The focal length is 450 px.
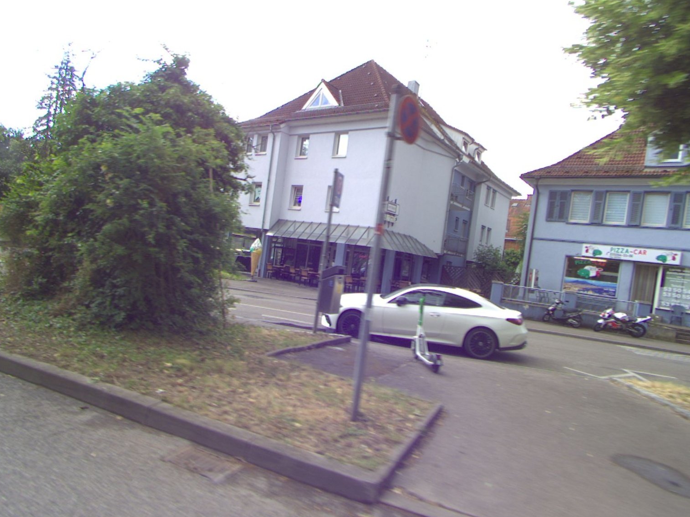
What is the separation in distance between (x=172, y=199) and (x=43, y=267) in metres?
2.63

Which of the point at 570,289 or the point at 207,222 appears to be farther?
the point at 570,289

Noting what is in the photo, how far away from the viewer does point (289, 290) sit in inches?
827

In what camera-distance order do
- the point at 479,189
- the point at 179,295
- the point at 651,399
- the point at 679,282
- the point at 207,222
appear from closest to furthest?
the point at 179,295 < the point at 207,222 < the point at 651,399 < the point at 679,282 < the point at 479,189

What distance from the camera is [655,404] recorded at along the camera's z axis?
696 centimetres

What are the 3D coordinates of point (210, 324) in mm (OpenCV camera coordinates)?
(-2105, 996, 6921)

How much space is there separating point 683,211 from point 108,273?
24.3 m

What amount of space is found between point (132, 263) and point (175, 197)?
101 cm

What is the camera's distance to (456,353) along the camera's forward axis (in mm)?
10425

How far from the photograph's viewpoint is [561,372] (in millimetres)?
9429

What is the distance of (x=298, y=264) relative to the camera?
2852 cm

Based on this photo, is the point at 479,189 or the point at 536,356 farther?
the point at 479,189

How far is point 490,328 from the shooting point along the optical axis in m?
9.91

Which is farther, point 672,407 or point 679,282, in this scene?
point 679,282

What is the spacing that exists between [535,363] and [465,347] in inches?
66.8

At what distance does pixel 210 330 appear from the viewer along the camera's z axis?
6.96 metres

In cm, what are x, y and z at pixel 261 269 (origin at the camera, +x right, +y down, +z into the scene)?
(-493, 61, 2629)

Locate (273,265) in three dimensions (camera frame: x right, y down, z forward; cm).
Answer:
(-449, 40, 2795)

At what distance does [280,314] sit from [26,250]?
275 inches

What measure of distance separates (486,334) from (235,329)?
18.1 feet

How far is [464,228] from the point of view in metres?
32.6

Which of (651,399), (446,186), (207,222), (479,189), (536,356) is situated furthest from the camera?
(479,189)

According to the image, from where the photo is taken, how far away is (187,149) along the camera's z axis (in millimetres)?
5421
